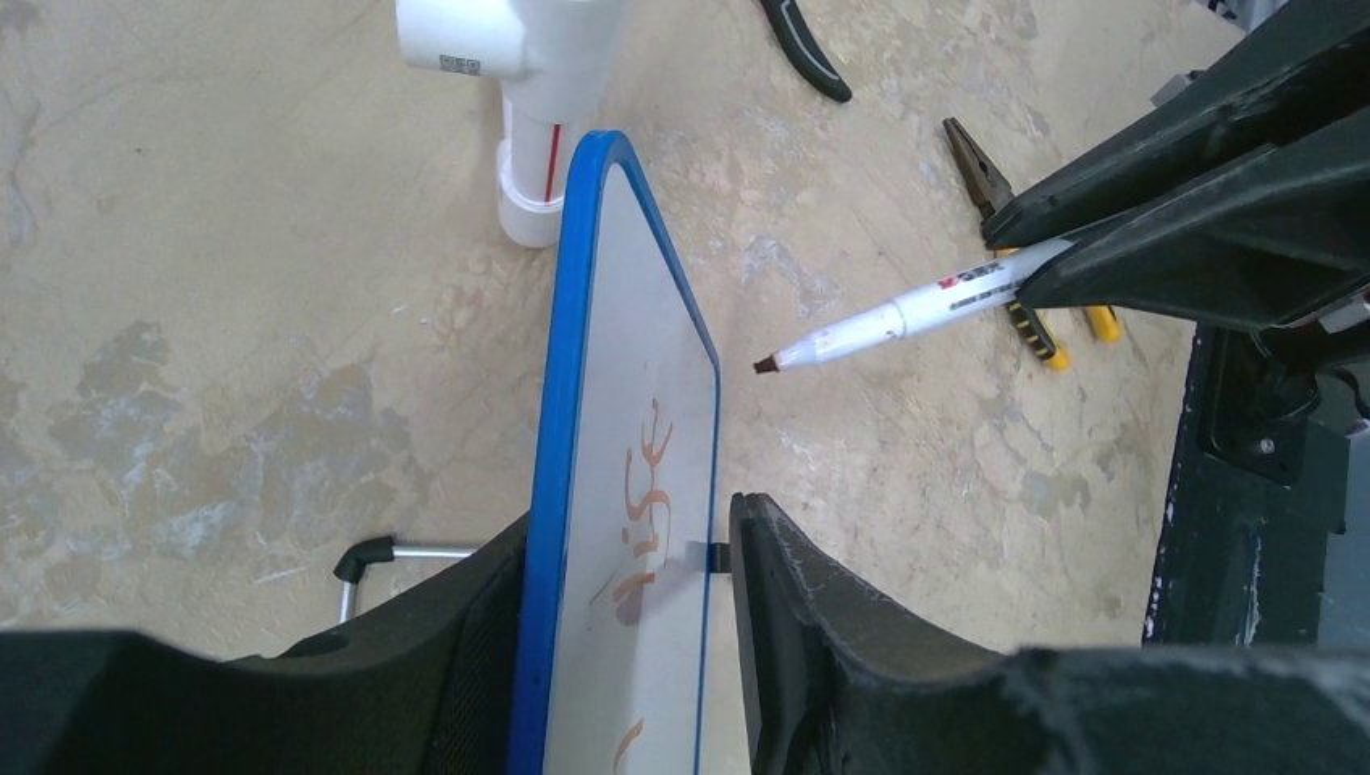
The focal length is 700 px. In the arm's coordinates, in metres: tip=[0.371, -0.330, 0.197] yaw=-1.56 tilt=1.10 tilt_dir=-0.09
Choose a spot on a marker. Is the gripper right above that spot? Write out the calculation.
Marker: at (978, 289)
Spot straight below the gripper: (649, 511)
Error right in the picture: about 0.064 m
Error up in the picture: about 0.045 m
Picture right, in the arm's axes = (cos(yaw), sin(yaw)) = (cos(-1.56), sin(-1.56)) = (0.011, -1.000)
Picture up, in the arm's axes = (-sin(yaw), cos(yaw)) = (1.000, 0.011)
Move = error right * picture right + error up * picture up = 0.064 * (0.011, -1.000) + 0.045 * (1.000, 0.011) = (0.046, -0.064) m
Goal = tip + move = (0.371, -0.330) + (0.046, -0.064) = (0.417, -0.394) m
Distance to move = sqrt(0.046^2 + (-0.064)^2) = 0.079 m
Lined up (within 0.02 m)? 0.079 >= 0.02, so no
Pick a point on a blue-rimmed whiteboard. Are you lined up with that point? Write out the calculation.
Blue-rimmed whiteboard: at (621, 520)
Spot straight below the gripper: (649, 511)
Error right in the picture: about -0.008 m
Error up in the picture: about -0.004 m
Picture right, in the arm's axes = (cos(yaw), sin(yaw)) = (cos(-1.56), sin(-1.56)) = (0.011, -1.000)
Picture up, in the arm's axes = (-sin(yaw), cos(yaw)) = (1.000, 0.011)
Move = error right * picture right + error up * picture up = -0.008 * (0.011, -1.000) + (-0.004) * (1.000, 0.011) = (-0.004, 0.008) m
Goal = tip + move = (0.371, -0.330) + (-0.004, 0.008) = (0.367, -0.322) m
Distance to move = sqrt((-0.004)^2 + 0.008^2) = 0.009 m
Lined up (within 0.02 m)? 0.009 < 0.02, so yes
